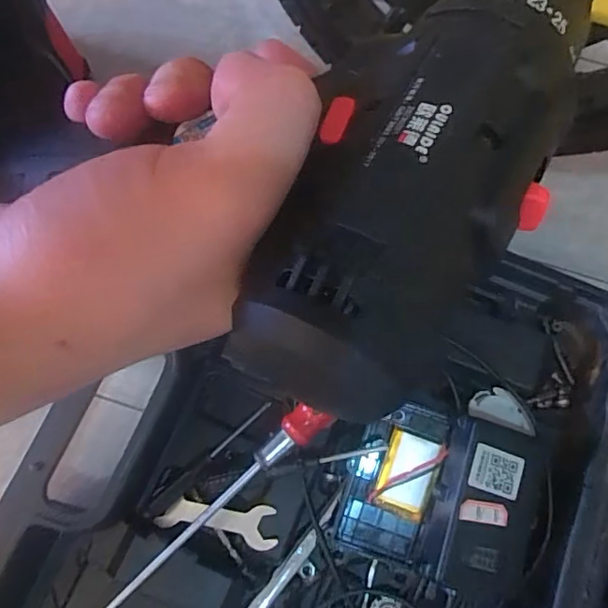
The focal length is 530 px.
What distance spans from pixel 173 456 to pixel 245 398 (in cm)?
6.2

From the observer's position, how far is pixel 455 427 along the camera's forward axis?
332mm

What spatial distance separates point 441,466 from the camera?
1.090 ft

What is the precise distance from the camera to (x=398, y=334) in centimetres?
36.8

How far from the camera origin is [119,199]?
0.368 ft

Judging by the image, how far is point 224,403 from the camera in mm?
376

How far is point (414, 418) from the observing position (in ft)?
1.145

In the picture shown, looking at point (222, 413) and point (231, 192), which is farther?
point (222, 413)

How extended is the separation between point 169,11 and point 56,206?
1.444 ft

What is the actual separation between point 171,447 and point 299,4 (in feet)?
1.078

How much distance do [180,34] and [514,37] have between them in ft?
1.340

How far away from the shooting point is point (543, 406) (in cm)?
34.2

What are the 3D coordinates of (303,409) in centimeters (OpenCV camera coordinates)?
(0.0, 6.4, 32.7)

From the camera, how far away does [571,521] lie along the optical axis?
12.75 inches

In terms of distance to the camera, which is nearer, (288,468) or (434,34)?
(434,34)

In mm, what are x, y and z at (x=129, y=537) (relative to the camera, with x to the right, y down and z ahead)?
(-107, 143, 327)

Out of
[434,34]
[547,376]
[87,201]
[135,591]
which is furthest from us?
[547,376]

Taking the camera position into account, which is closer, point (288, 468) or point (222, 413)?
point (288, 468)

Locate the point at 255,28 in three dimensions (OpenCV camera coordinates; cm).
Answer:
(-4.2, -24.0, 46.5)

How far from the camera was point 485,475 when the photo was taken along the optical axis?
0.317m

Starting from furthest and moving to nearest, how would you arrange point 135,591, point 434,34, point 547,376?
1. point 547,376
2. point 135,591
3. point 434,34

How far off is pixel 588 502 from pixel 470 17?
29.9cm

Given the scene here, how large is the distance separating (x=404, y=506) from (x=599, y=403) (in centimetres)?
14.2
